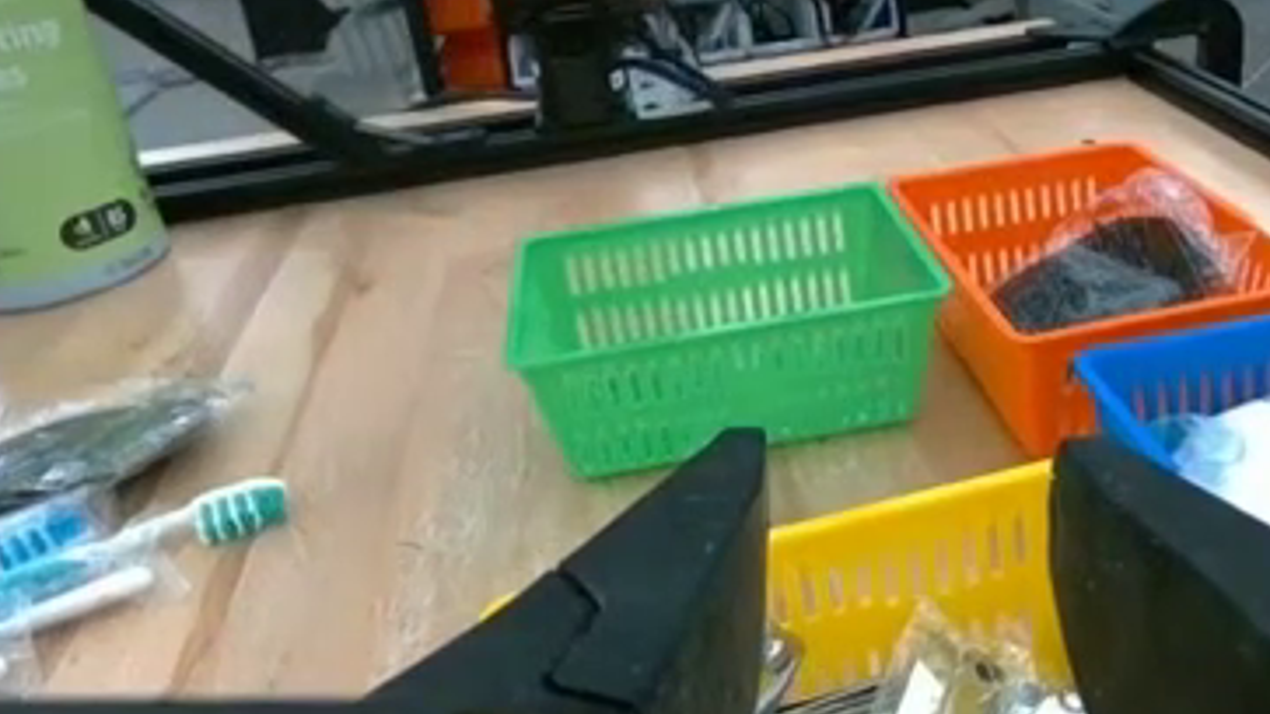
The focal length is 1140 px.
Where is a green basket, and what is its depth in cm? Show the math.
Location: (753, 358)
Edges: (513, 365), (944, 293)
Apparent size = √((944 - 513)² + (365 - 293)²) = 437 px
True size ≈ 14.5 cm
Distance from the camera = focal length × true size / apparent size = 1140 × 14.5 / 437 = 37.8 cm
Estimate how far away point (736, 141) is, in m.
0.740
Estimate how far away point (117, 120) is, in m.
0.619
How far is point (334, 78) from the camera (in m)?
3.015
